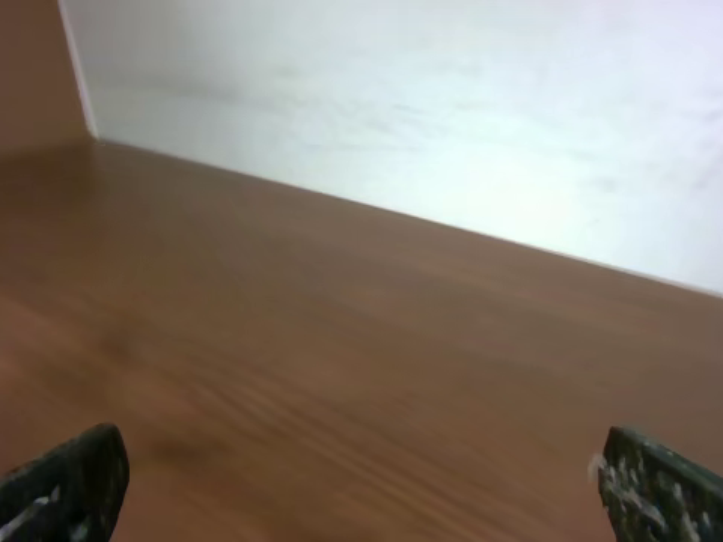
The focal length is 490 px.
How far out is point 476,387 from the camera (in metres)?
0.387

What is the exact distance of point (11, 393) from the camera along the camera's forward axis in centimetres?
36.1

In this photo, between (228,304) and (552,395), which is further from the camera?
(228,304)

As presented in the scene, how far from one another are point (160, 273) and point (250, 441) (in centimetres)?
26.9

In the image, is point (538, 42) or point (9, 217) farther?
point (9, 217)

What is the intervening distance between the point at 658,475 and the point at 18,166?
1014 millimetres

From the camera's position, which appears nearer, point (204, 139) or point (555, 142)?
point (555, 142)

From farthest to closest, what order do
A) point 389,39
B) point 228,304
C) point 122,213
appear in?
point 122,213 > point 389,39 > point 228,304

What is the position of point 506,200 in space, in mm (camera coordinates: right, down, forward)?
(186, -90, 623)

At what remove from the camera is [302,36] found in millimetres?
683

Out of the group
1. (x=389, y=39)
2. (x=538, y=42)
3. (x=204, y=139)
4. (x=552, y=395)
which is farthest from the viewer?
(x=204, y=139)

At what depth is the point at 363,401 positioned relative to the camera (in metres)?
0.369

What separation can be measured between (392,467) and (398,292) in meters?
0.223

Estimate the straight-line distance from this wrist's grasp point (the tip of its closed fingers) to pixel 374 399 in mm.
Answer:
283

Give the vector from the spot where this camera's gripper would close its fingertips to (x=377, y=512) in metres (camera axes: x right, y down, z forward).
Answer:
(0.009, 0.108, 0.192)

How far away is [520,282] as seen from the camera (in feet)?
1.779

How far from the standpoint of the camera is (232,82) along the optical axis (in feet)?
2.564

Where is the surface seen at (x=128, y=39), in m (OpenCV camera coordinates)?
(-0.415, -0.413, 0.867)

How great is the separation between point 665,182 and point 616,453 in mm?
532

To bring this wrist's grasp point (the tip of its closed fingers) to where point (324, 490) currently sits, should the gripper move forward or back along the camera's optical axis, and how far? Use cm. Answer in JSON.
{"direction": "forward", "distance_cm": 20.4}

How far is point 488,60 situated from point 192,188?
478 mm

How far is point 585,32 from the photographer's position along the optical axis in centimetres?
50.4

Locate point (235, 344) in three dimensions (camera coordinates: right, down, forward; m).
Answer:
(-0.109, 0.063, 0.425)

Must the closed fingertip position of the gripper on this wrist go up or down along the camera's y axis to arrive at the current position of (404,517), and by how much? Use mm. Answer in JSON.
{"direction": "down", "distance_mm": 109}

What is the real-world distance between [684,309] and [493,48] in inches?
13.92

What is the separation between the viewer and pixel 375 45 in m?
0.631

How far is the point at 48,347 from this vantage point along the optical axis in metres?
0.411
